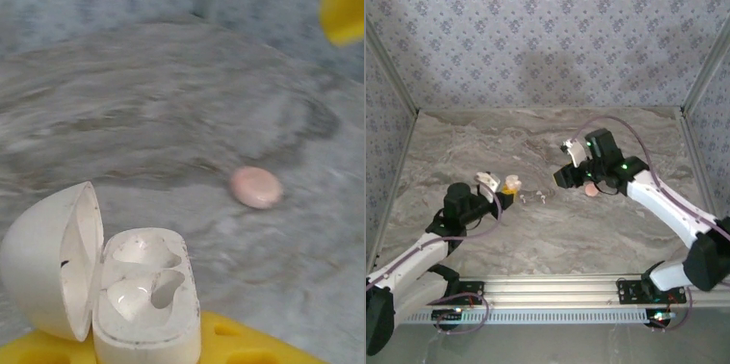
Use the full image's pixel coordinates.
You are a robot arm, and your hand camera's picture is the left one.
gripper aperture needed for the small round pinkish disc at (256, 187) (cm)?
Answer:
Looks like 5.3 centimetres.
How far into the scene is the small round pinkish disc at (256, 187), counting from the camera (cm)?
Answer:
It's 36.6 centimetres away.
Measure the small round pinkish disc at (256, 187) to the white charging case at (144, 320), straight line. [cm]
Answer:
Straight line: 31.6 centimetres.
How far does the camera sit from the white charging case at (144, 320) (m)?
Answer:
Depth: 0.071 metres.
